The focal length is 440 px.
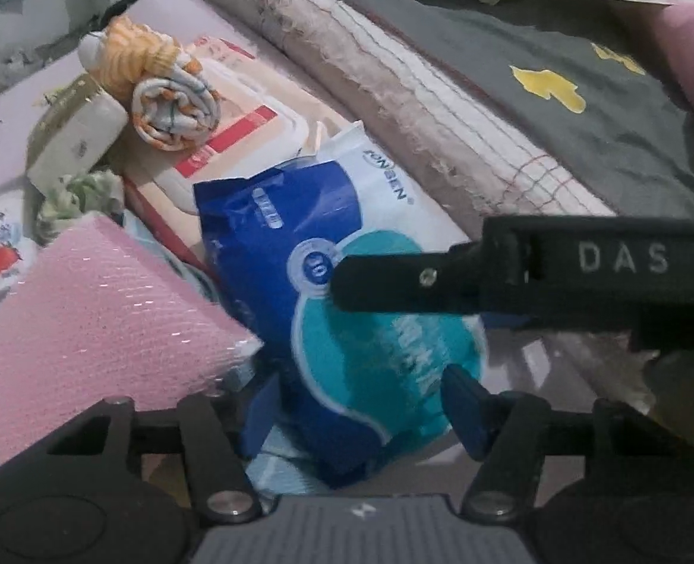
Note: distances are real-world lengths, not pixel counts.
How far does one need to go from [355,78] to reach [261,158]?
10.9 cm

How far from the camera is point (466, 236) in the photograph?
0.810 feet

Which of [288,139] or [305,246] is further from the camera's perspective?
[288,139]

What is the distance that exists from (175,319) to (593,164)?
10.35 inches

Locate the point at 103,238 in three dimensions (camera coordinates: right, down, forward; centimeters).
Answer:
(-7.7, -1.3, 12.5)

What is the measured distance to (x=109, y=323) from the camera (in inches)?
4.42

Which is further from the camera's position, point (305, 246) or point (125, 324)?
point (305, 246)

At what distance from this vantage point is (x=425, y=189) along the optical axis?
0.842ft

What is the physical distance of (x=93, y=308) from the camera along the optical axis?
114 millimetres

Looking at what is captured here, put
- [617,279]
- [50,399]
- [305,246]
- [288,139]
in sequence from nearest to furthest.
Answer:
[617,279] < [50,399] < [305,246] < [288,139]

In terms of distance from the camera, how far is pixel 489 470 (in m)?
0.07

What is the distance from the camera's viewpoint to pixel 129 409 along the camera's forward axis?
87 millimetres

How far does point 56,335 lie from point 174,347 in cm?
4.0

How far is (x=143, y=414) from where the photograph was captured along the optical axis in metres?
0.09

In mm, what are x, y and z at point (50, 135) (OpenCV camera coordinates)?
(-138, -66, 164)

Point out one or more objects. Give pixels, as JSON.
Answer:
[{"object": "pink mesh-wrapped foam block", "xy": [90, 322]}]

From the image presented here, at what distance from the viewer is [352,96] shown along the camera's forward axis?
0.889 ft

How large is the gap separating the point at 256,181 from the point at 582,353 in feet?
0.61
